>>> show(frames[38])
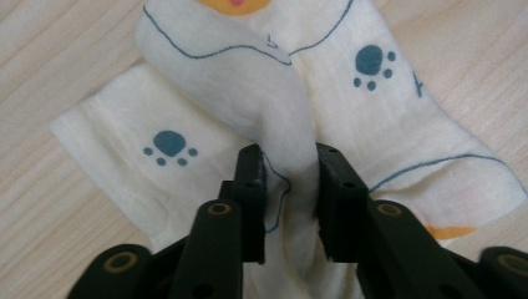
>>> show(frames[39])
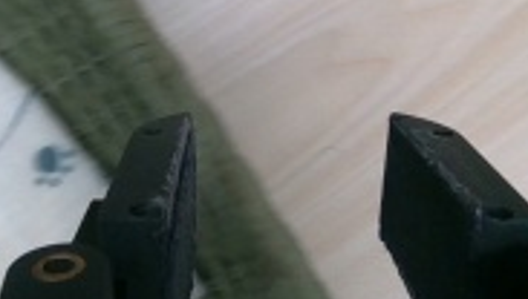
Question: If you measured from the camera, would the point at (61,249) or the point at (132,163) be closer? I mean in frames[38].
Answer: The point at (132,163)

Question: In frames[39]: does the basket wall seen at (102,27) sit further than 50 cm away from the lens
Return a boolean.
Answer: False

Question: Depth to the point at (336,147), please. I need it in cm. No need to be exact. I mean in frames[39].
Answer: ~25 cm

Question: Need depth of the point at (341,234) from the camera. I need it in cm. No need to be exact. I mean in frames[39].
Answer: ~25 cm

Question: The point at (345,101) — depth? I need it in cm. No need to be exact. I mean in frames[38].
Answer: ~9 cm

